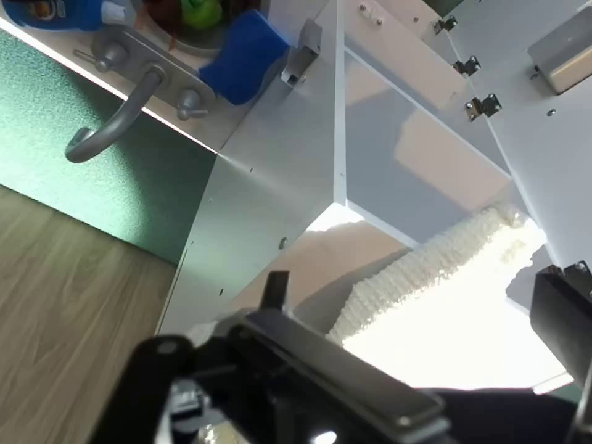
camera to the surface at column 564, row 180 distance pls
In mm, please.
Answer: About 449 mm
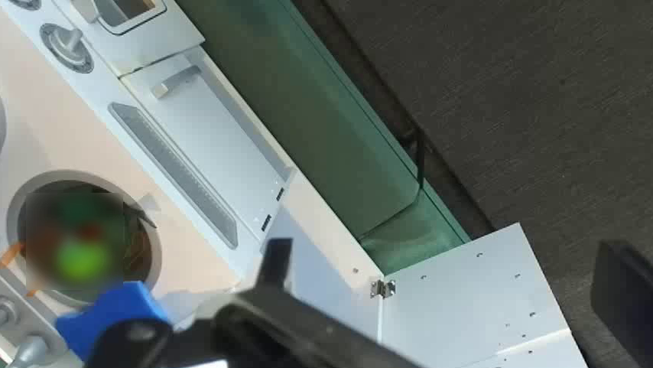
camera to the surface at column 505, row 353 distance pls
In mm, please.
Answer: About 689 mm
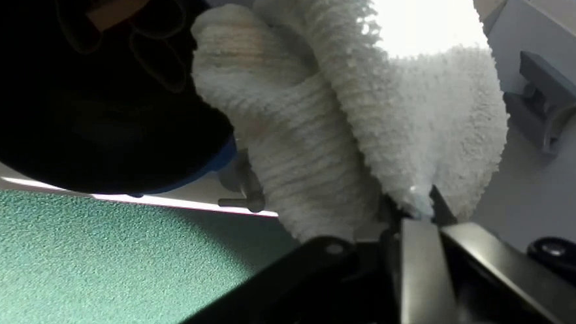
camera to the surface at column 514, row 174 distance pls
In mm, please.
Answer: About 360 mm
